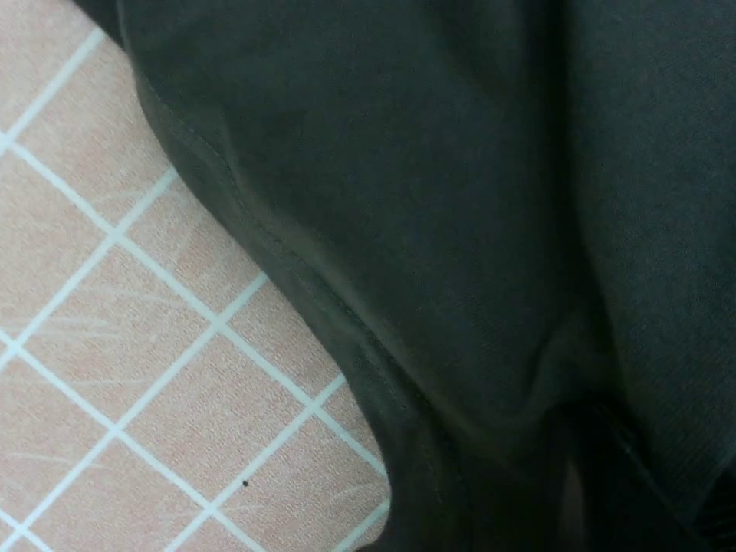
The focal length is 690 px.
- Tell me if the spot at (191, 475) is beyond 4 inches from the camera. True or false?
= true
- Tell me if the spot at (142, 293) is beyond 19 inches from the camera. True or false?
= false
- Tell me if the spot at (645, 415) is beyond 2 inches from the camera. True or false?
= true
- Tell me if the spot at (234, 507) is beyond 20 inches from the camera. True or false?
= false
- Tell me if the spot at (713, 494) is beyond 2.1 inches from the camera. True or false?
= true
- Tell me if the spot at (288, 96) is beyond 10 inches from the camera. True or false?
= false
